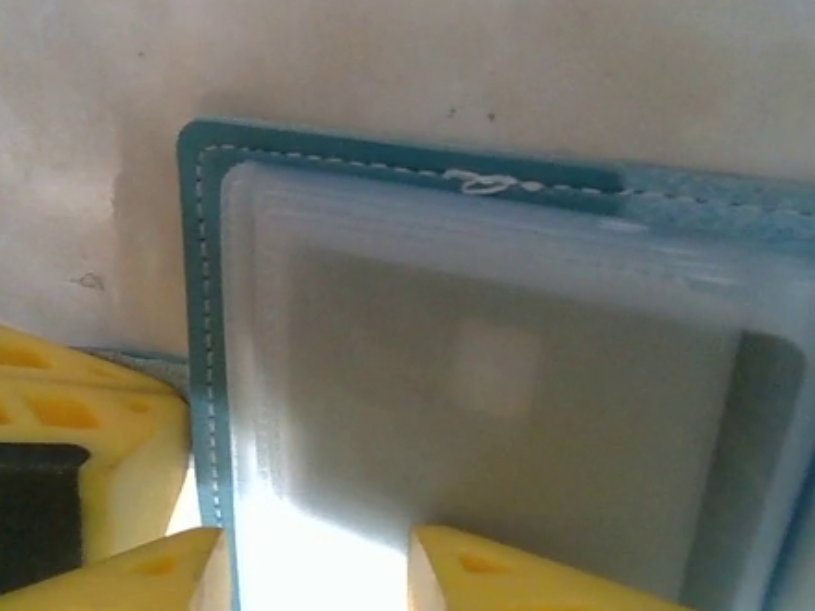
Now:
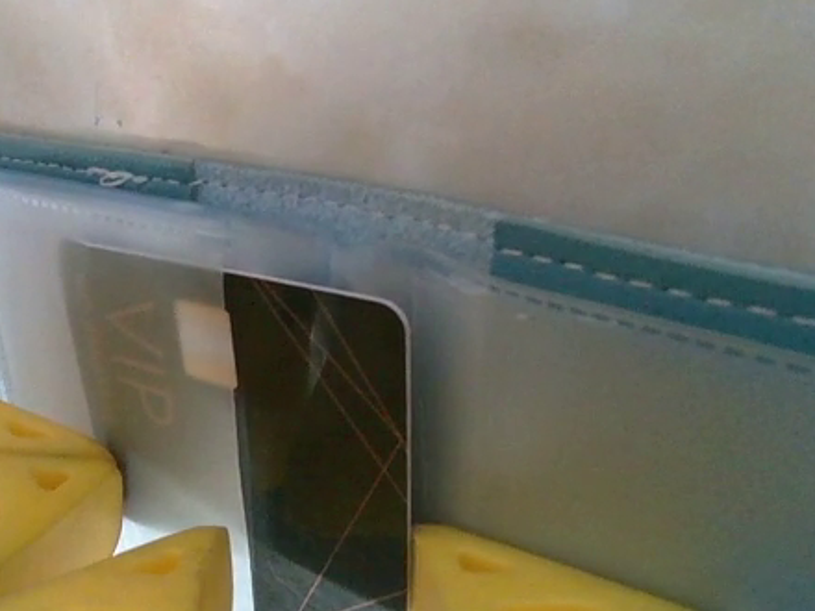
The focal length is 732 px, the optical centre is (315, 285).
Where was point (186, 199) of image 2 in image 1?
[603, 211]
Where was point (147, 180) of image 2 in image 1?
[544, 187]
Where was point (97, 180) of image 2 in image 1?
[456, 185]
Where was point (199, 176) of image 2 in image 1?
[629, 185]
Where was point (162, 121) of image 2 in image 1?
[567, 116]
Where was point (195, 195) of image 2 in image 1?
[617, 207]
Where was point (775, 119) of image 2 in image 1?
out of view
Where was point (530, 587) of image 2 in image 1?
on the gripper
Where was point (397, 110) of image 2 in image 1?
out of view
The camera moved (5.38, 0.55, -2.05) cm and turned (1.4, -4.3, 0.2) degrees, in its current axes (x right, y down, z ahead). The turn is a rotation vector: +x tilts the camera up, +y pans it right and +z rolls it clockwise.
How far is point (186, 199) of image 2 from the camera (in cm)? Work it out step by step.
Match in image 1: (603, 211)
Lens distortion: small
Without the rotation = (603, 211) rotated by (-1.4, 4.3, -0.2) degrees = (668, 226)
Disparity in x = 668 - 186 = 482 px
Pixels from centre = 668 - 315 = 353 px
Depth = (focal length * move right - pixels from centre * move ahead) / disparity = (732 * 5.38 - 353 * (-2.05)) / 482 = (3938.16 - (-723.65)) / 482 = 4661.81 / 482 = 9.7 cm
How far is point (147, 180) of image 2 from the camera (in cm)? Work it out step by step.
Match in image 1: (544, 187)
Lens distortion: small
Without the rotation = (544, 187) rotated by (-1.4, 4.3, -0.2) degrees = (605, 202)
Disparity in x = 605 - 147 = 458 px
Pixels from centre = 605 - 315 = 290 px
Depth = (focal length * move right - pixels from centre * move ahead) / disparity = (732 * 5.38 - 290 * (-2.05)) / 458 = (3938.16 - (-594.5)) / 458 = 4532.66 / 458 = 9.9 cm
